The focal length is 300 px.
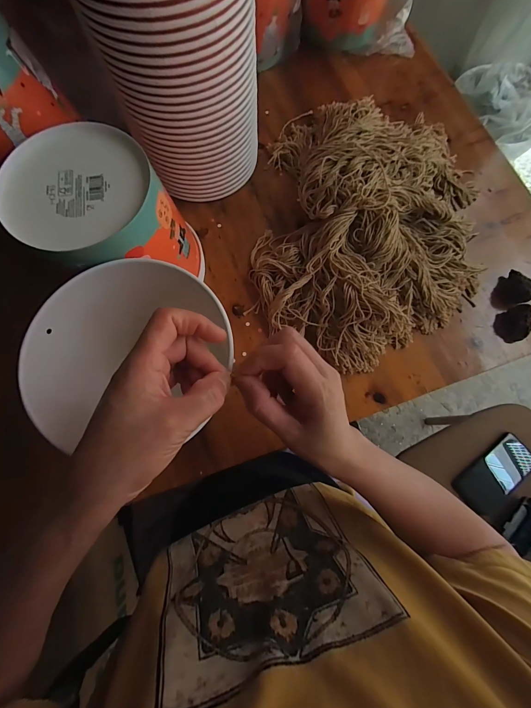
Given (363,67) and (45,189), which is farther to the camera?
(363,67)

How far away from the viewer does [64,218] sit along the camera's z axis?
0.252m

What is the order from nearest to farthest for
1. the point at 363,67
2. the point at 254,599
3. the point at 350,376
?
the point at 254,599 < the point at 350,376 < the point at 363,67

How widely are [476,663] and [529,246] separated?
45.1cm

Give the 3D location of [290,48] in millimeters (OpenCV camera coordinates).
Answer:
(40, -490, 464)

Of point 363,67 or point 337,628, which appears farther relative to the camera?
point 363,67

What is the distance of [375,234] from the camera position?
13.53 inches

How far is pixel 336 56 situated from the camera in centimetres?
47.3

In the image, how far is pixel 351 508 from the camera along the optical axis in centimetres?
31.3

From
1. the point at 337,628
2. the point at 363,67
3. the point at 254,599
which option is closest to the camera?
the point at 337,628

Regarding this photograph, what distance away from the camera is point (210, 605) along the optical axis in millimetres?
238

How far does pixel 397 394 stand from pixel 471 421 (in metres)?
0.389

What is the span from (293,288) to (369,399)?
0.161 meters

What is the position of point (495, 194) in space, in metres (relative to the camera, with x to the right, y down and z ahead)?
(0.335, -0.232, 0.425)

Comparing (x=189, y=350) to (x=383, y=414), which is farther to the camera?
(x=383, y=414)

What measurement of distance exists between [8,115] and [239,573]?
0.455m

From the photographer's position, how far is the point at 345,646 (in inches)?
7.91

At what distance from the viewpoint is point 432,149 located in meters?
0.392

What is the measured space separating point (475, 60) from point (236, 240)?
3.567 feet

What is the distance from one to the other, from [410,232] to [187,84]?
12.06 inches

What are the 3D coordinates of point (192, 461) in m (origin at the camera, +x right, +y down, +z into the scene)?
(-0.083, 0.123, 0.349)

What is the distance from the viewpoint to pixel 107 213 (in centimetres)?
25.1

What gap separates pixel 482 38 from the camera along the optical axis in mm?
818
